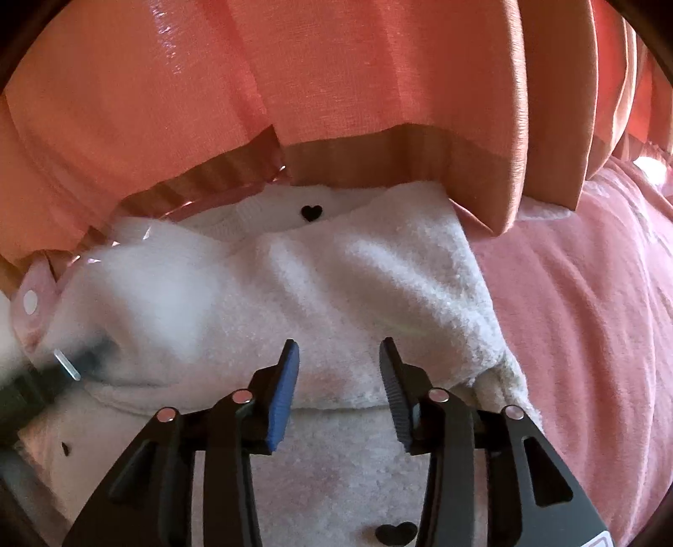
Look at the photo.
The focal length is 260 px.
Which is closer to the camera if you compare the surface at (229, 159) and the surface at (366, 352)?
the surface at (366, 352)
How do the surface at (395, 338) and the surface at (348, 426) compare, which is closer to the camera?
the surface at (348, 426)
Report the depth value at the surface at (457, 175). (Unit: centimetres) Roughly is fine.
20 cm
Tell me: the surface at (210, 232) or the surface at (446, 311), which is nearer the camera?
the surface at (446, 311)
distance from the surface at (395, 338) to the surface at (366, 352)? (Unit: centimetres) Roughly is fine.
2 cm
